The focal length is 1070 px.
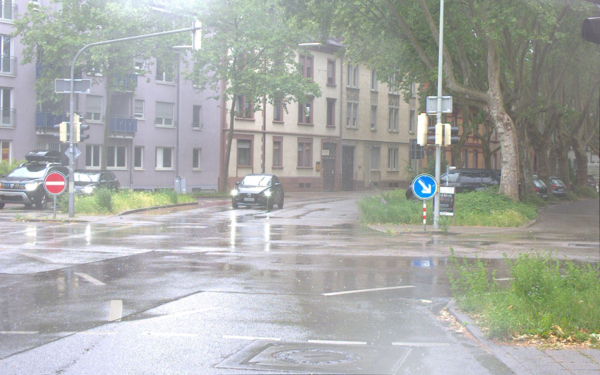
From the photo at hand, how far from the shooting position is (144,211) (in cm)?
3770

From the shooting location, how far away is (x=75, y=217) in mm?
29974

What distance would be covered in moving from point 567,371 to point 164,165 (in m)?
60.0

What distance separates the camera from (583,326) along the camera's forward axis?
9.62 meters

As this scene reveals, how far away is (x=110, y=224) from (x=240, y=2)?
3903 centimetres

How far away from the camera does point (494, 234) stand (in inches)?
1076

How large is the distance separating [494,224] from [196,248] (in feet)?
48.8

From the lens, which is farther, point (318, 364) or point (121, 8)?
point (121, 8)

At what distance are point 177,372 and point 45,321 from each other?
898 inches

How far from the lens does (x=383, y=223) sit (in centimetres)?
3230

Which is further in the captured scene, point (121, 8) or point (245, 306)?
point (121, 8)

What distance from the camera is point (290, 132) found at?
79.3 meters

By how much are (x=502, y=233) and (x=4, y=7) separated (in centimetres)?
3658

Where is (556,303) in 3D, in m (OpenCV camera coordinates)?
(2.53, 1.16, 10.48)

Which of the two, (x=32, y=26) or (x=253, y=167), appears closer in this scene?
(x=32, y=26)

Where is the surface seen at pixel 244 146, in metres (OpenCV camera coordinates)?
(-3.73, -2.60, 74.17)

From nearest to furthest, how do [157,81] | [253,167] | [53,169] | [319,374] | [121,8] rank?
[319,374]
[53,169]
[121,8]
[157,81]
[253,167]

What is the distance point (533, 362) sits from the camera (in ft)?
28.0

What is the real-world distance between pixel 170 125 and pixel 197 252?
165ft

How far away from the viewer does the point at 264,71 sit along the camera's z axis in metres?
62.6

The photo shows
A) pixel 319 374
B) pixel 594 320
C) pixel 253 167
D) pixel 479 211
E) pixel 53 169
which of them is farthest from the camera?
pixel 253 167

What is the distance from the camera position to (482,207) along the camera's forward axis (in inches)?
1368

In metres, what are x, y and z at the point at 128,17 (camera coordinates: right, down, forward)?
(-8.05, -7.84, 51.01)
